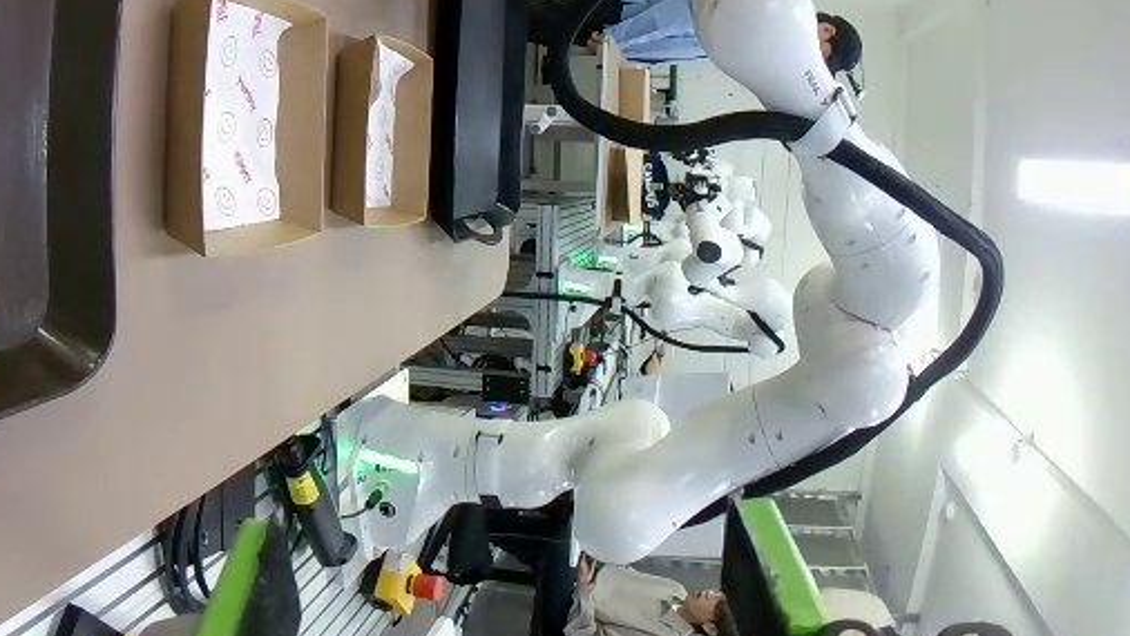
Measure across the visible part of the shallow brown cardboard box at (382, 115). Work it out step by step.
Physical size ≈ 15.4 cm
Edges: (378, 224), (385, 37)
Apparent size = sqrt((385 - 378)^2 + (224 - 37)^2) = 187 px
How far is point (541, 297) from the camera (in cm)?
259.3
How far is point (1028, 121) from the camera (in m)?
3.082
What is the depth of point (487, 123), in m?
0.968
